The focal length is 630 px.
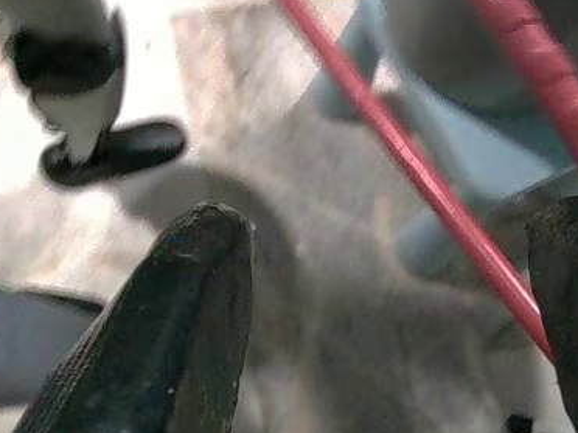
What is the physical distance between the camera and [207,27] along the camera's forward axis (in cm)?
90.8

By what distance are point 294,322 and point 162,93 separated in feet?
1.184

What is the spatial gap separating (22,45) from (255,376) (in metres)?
0.482

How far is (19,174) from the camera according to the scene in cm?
85.0

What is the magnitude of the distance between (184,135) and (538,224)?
2.580ft

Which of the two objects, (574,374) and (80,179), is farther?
(80,179)

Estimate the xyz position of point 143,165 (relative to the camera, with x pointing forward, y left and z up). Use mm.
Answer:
(842, 188, 68)

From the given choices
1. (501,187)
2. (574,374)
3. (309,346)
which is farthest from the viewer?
(309,346)

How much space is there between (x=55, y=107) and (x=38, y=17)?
11.6 cm

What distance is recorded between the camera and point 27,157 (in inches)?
33.73

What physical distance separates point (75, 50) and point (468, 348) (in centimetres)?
60.4

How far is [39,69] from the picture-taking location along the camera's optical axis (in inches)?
19.97

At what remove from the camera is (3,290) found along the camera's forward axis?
1.261 ft

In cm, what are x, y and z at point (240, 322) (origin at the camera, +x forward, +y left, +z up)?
(8.8, 0.7, -1.5)

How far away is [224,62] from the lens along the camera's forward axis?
89.7cm

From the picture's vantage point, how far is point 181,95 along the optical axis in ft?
2.890

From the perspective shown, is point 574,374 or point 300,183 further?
point 300,183

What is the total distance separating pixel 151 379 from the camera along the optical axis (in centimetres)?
6.6

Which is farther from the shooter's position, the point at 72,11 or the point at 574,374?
the point at 72,11

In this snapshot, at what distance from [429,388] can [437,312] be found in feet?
0.324

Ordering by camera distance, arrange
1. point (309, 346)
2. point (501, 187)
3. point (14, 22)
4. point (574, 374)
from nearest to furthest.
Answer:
point (574, 374)
point (14, 22)
point (501, 187)
point (309, 346)

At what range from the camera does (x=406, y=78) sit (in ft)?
2.075

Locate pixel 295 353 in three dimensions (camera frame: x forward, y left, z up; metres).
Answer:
(0.813, -0.011, -0.174)
